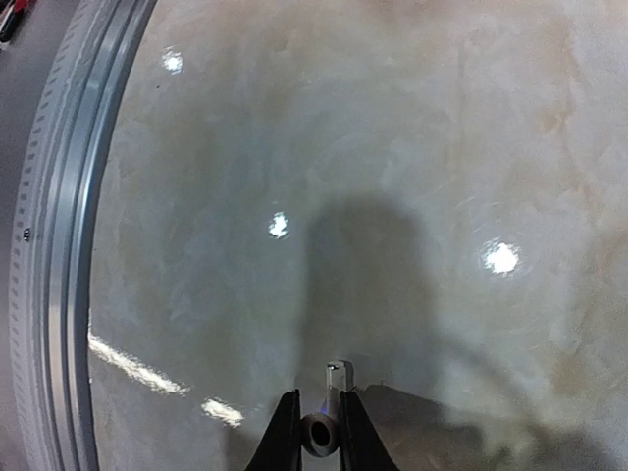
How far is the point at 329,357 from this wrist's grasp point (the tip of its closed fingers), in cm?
1.7

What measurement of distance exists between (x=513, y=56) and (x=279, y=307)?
12.1 centimetres

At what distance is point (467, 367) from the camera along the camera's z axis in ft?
0.295

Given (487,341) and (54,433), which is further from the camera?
(54,433)

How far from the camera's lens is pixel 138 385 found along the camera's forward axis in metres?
0.135

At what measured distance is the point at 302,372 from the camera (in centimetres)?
10.8

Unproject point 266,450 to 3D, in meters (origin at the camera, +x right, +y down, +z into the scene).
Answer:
(-0.011, 0.048, 0.063)

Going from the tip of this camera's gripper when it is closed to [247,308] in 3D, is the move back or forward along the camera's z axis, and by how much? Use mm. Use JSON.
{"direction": "forward", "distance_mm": 24}

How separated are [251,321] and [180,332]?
0.036 meters

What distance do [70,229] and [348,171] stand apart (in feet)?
0.555

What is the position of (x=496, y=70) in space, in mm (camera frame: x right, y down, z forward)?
(61, -56, 93)

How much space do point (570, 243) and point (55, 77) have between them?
0.342 m

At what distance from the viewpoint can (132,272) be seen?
140 millimetres

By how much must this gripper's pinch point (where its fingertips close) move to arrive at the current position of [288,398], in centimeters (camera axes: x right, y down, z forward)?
(-0.9, -0.7, -0.8)

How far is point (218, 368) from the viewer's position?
0.120m

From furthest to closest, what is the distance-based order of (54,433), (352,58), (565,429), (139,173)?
(54,433) > (139,173) > (352,58) > (565,429)

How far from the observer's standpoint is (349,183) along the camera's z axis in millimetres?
108

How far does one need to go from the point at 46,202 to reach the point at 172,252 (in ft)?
0.449

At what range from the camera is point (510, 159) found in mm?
91

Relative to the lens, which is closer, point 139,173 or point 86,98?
point 139,173

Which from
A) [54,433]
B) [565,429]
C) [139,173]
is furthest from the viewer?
[54,433]

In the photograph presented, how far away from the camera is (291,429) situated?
71mm

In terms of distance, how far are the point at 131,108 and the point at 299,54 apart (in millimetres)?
98

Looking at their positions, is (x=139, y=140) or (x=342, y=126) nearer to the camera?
(x=342, y=126)

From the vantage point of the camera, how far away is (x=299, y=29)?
121 mm

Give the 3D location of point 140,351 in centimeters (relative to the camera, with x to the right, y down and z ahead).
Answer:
(-8.2, 5.5, 13.6)

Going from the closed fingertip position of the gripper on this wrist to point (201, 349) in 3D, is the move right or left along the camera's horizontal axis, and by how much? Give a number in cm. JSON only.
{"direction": "left", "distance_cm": 4.7}
